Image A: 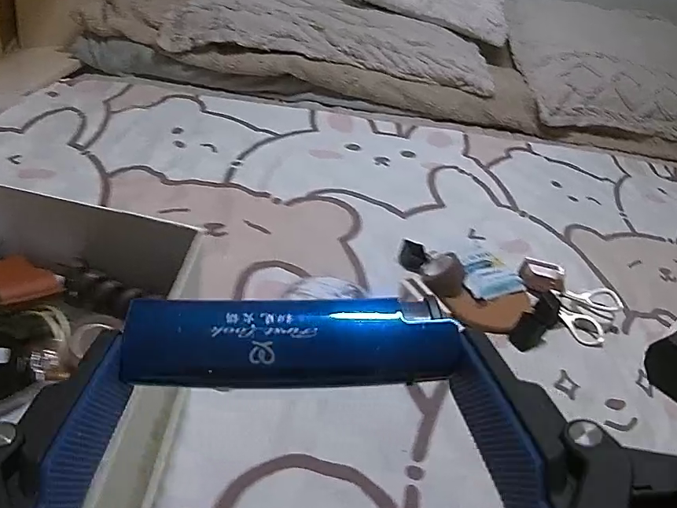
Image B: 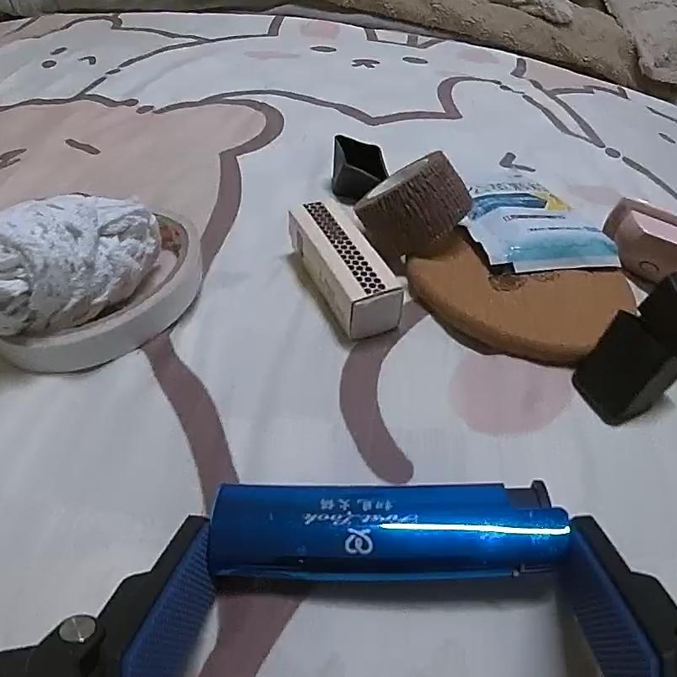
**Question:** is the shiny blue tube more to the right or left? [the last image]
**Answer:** Right.

